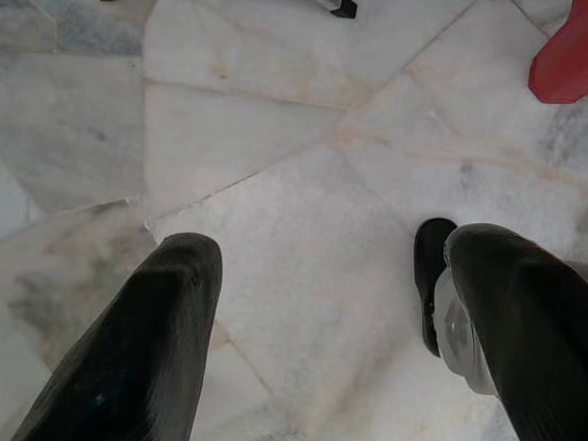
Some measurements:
Looking at this photo, what's the depth of the spot at x=319, y=175? Measure in m.
0.653m.
distance camera the spot at x=570, y=43
Measure in m.
0.491m.
What's the distance to the spot at x=315, y=267 from the camera position? Measure in m.
0.654m.
In terms of distance from the camera, does the spot at x=433, y=96 exceed the spot at x=190, y=250?
Yes.
the depth at the spot at x=326, y=79? Measure in m.
0.650m.
So how far away from us is the spot at x=45, y=88 in this picture? Measure in m.
0.766m.
